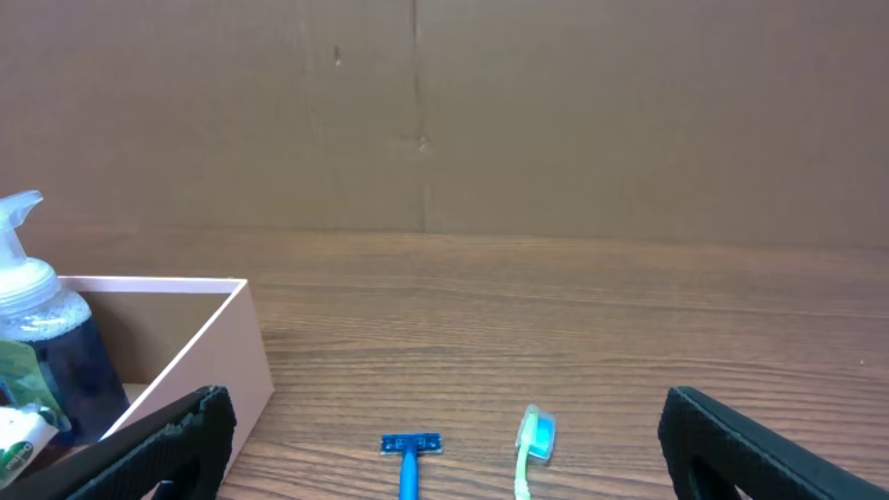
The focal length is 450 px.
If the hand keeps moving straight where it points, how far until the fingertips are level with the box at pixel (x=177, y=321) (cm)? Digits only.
21.1

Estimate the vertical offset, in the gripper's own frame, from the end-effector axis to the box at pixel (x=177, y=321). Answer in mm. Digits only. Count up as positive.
-119

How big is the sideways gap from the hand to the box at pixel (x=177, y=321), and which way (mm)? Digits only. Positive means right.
-200

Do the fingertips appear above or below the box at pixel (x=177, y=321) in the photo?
below

